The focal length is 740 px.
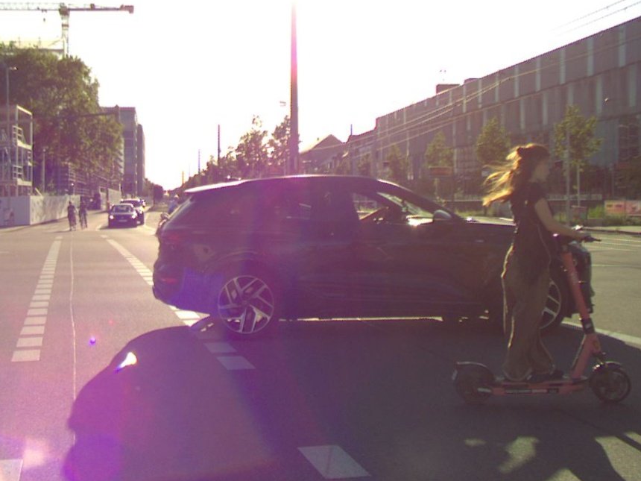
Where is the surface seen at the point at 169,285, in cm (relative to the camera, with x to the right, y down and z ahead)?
(-154, 46, 751)

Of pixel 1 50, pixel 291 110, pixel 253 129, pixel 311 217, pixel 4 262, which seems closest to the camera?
pixel 311 217

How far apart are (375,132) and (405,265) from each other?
28.1m

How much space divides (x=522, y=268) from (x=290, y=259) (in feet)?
8.72

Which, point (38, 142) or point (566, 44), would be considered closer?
point (38, 142)

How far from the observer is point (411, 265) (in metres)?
7.84

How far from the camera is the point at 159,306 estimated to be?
7.42 m

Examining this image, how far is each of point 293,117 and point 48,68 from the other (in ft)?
161

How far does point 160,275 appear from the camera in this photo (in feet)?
24.6

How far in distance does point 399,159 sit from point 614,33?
2323cm

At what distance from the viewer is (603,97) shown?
256 feet

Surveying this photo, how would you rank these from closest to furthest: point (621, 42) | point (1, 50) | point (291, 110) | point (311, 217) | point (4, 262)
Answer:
1. point (311, 217)
2. point (4, 262)
3. point (291, 110)
4. point (1, 50)
5. point (621, 42)

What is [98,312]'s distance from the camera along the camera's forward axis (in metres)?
8.88

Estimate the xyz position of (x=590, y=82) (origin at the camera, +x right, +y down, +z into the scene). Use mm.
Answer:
(25680, -15223, 79864)

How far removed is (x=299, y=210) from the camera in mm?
8932

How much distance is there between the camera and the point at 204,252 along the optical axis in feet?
24.8

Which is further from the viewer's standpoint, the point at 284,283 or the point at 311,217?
the point at 311,217

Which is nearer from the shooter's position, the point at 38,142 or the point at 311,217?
the point at 311,217

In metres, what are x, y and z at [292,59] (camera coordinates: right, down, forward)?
(-1.33, -8.11, 34.45)

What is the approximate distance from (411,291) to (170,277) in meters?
2.44

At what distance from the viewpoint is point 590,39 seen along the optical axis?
7957 centimetres

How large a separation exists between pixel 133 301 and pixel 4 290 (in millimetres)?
4859

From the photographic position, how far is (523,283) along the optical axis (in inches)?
215
